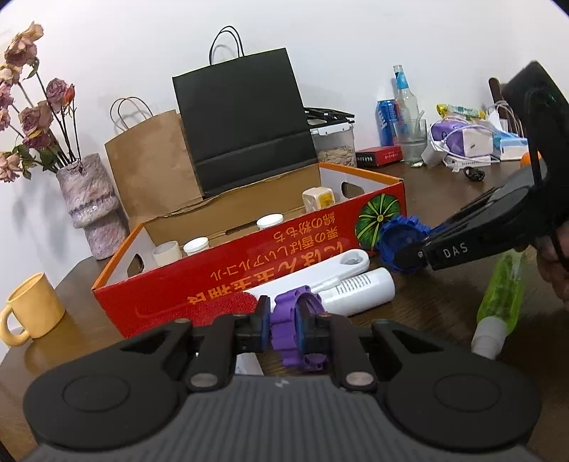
Question: Depth reading at the green spray bottle near x=501, y=295? I need it in centimeters.
Answer: 13.0 cm

Question: Tell me: the brown paper bag near x=153, y=166 or the purple ribbed cap near x=286, y=323, which is nearer the camera?
Answer: the purple ribbed cap

Question: Between the red cardboard box near x=213, y=280 and the spot at pixel x=65, y=204, which is further from where the shot was taken?
Answer: the spot at pixel x=65, y=204

Question: distance from camera to the spot at pixel x=190, y=170? I need it in centimeters.
Answer: 53.8 cm

Question: does the camera sit more than 4.4 cm from the spot at pixel x=308, y=324
Answer: yes

Question: Of the spot at pixel x=63, y=295 and the spot at pixel x=285, y=288, which sits deeper in the scene?
Answer: the spot at pixel x=63, y=295

Question: how far the purple ribbed cap near x=286, y=323 from the spot at pixel x=65, y=204
I need it in centimeters.
Answer: 75.6 cm

Question: In this picture, how far from the camera is the spot at pixel x=323, y=19? I need it in centimeters.
Answer: 53.5 cm

